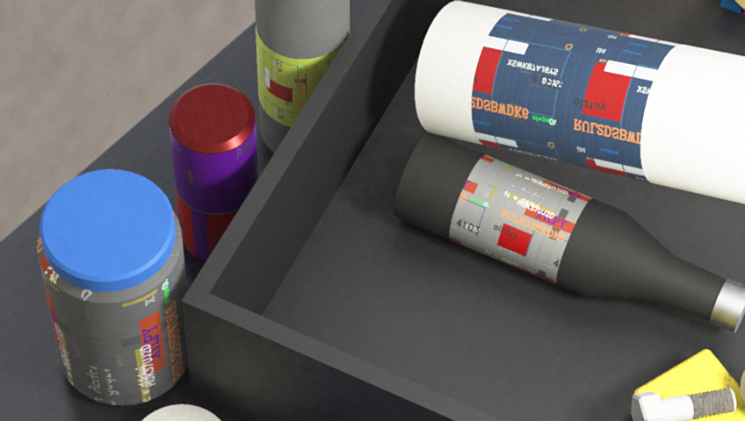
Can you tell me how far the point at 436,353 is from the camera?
142.8cm

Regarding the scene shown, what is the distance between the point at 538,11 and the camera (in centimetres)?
158.2

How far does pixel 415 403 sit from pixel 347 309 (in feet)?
0.592

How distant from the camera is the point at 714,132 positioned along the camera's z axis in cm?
133.3

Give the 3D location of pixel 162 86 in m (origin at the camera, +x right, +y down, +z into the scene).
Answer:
(-0.199, -0.118, 2.131)

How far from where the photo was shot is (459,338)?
1435mm

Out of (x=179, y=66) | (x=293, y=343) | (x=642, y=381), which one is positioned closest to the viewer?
(x=293, y=343)

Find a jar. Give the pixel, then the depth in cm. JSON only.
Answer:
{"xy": [115, 286], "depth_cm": 128.9}

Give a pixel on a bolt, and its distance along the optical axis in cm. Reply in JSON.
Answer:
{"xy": [682, 405], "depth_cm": 135.3}

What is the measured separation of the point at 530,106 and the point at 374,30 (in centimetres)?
11.5

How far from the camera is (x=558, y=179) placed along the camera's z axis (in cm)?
150.3

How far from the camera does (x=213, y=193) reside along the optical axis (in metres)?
1.392

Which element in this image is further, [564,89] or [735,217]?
[735,217]

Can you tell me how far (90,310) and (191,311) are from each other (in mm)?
58

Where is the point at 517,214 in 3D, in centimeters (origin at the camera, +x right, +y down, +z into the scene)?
(9.2, 0.2, 142.0)

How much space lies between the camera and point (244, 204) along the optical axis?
1348 mm

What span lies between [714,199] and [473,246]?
0.572 feet

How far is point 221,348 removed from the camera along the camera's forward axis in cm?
133.5

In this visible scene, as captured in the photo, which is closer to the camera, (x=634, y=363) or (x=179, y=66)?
(x=634, y=363)
